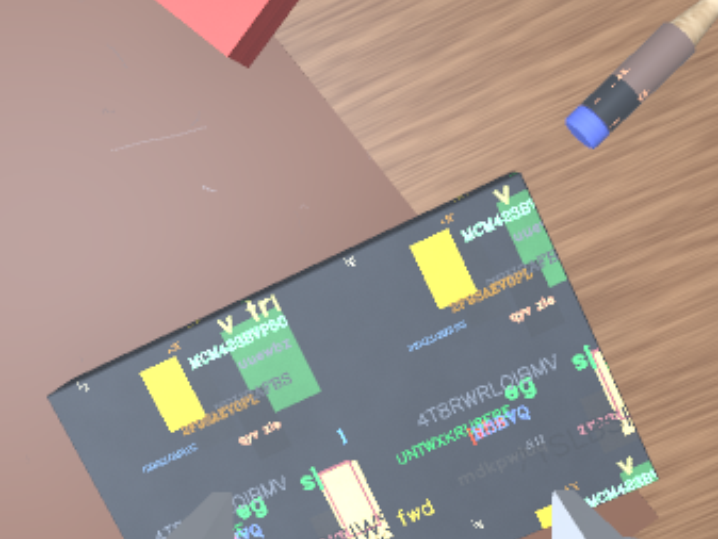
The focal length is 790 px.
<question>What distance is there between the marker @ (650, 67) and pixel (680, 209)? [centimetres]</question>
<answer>Just about 6.6 cm.</answer>
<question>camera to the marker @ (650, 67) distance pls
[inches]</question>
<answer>Depth: 12.5 in.</answer>
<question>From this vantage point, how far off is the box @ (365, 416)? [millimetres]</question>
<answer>Approximately 334 mm.</answer>
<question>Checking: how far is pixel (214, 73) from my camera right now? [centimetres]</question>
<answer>It's roughly 34.4 cm from the lens.</answer>
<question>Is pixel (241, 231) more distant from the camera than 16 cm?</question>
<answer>Yep.</answer>
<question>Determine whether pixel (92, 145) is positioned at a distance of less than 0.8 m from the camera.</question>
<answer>Yep.</answer>
